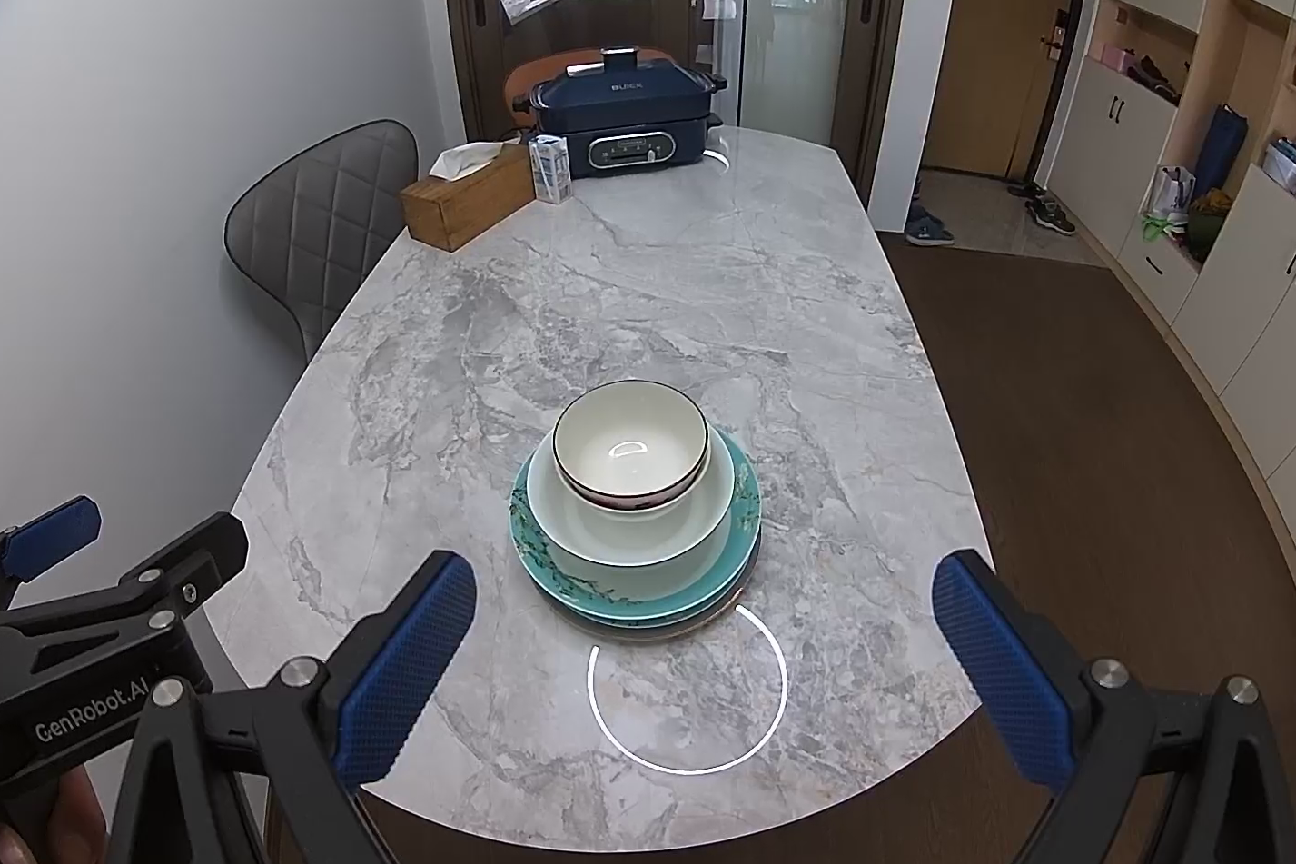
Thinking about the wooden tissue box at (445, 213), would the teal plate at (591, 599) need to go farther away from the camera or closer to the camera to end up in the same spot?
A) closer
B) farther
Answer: B)
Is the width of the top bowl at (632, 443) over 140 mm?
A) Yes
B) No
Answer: B)
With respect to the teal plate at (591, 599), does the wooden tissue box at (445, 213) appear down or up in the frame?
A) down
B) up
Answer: B)
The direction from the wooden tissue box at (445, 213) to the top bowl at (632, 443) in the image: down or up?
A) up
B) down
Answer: B)
